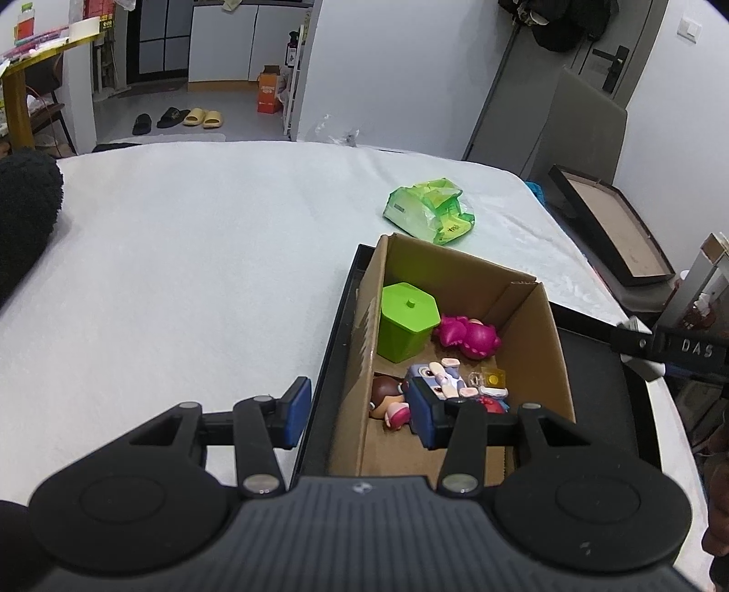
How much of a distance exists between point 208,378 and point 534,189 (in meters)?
0.75

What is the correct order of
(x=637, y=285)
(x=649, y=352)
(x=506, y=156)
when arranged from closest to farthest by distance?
(x=649, y=352) → (x=637, y=285) → (x=506, y=156)

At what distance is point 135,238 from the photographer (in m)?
0.34

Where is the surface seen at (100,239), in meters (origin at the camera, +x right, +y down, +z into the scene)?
(-0.325, -0.081, 0.325)

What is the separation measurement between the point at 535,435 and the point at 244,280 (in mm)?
313

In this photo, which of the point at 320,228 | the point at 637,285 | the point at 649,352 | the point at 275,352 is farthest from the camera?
the point at 637,285

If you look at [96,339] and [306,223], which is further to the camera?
[306,223]

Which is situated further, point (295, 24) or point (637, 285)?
point (295, 24)

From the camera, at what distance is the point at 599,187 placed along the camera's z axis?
30.32 inches

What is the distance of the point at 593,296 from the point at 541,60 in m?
1.23

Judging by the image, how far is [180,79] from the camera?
2.09m

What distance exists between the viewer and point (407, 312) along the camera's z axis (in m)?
0.27

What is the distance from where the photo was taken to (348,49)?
3.674ft

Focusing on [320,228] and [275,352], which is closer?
[275,352]

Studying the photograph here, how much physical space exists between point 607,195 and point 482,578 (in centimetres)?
111.4

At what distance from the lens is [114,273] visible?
0.981 ft

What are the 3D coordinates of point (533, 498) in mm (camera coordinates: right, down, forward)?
(33, 37, 50)

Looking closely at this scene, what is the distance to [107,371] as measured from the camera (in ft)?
0.76

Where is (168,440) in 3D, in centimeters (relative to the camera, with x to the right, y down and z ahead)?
(-5.5, 3.9, 8.0)

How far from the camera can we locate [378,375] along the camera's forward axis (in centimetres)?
26.2

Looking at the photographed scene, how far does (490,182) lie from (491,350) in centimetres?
47.6

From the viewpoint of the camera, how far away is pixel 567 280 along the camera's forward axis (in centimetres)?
47.6

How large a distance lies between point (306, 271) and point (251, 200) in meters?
0.15
